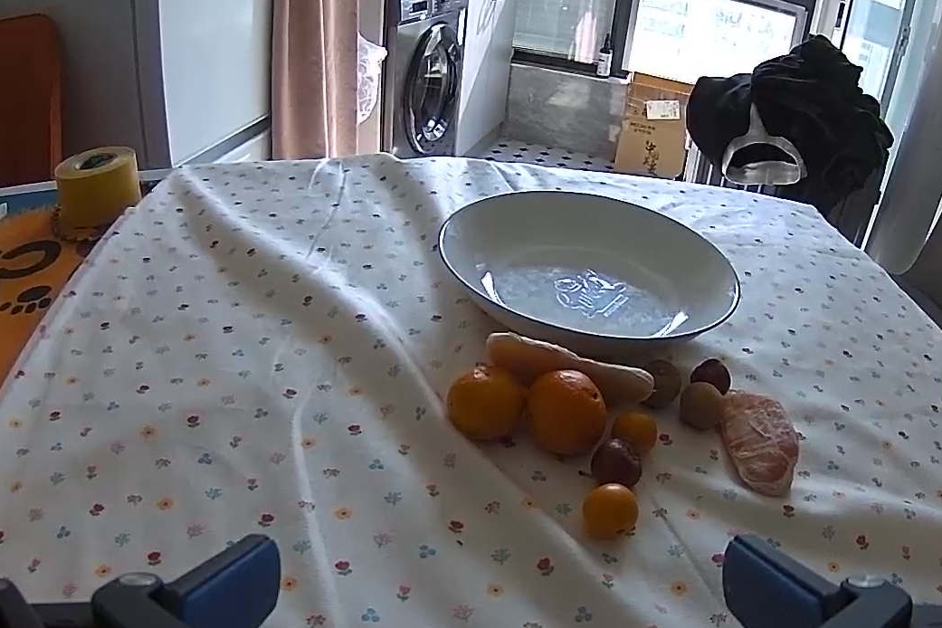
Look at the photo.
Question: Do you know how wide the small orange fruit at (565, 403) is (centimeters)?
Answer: Approx. 3.7cm.

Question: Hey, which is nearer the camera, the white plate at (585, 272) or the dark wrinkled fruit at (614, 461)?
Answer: The dark wrinkled fruit.

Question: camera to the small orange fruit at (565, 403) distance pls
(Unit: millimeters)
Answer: Approx. 332mm.

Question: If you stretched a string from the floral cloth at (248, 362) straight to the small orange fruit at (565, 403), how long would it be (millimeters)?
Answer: Approx. 187mm.

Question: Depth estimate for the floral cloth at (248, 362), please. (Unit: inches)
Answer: Approx. 14.9in.

